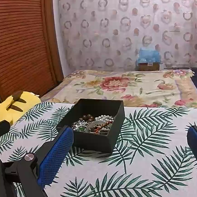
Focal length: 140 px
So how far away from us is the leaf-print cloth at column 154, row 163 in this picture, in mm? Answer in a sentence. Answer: The leaf-print cloth at column 154, row 163 has a depth from the camera of 237 mm.
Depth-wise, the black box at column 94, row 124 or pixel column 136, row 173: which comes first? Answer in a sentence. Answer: Looking at the black box at column 94, row 124 and pixel column 136, row 173, what sits nearer the lens is pixel column 136, row 173.
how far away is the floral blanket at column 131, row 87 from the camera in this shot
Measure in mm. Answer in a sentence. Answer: From where the picture was taken, the floral blanket at column 131, row 87 is about 1176 mm away.
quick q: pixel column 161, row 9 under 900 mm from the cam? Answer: no
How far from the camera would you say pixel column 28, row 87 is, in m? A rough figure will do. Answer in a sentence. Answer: In camera coordinates, pixel column 28, row 87 has a depth of 1.13 m.
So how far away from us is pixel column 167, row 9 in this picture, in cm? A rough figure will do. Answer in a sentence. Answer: Pixel column 167, row 9 appears at a camera distance of 155 cm.
